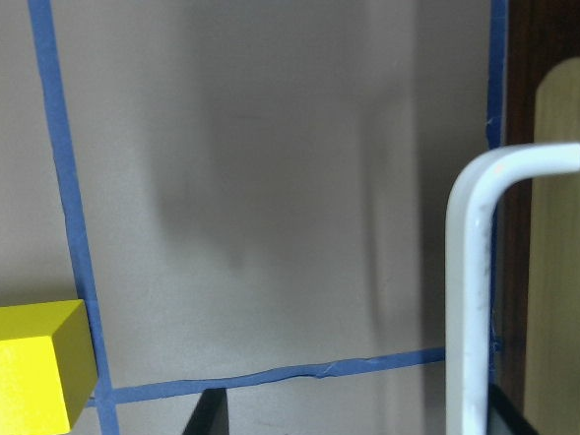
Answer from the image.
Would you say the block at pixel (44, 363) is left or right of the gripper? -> Left.
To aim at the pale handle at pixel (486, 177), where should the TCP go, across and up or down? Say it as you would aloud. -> Right three centimetres and up eight centimetres.
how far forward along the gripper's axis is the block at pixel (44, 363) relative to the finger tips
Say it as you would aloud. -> Five centimetres.
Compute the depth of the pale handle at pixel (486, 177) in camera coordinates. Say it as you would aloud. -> Eleven centimetres.
